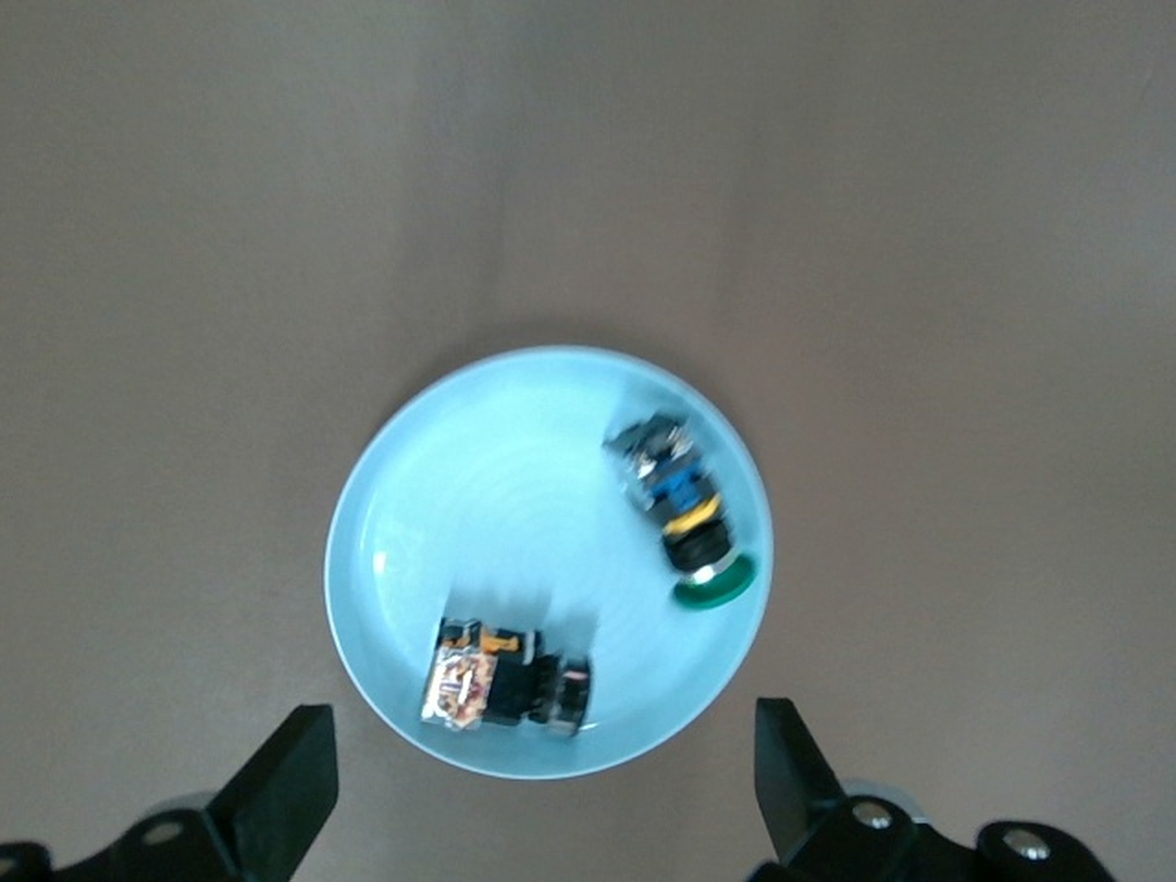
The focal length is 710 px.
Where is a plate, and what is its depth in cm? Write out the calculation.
Position in the image: (478, 498)
Endpoints: (326, 563), (772, 563)
Apparent size = 772 − 326 = 446 px
Physical size ≈ 18.4 cm
Depth = focal length × physical size ÷ apparent size = 710 × 18.4 ÷ 446 = 29.3 cm
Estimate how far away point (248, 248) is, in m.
0.268
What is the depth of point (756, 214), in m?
0.302
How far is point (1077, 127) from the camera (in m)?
0.323
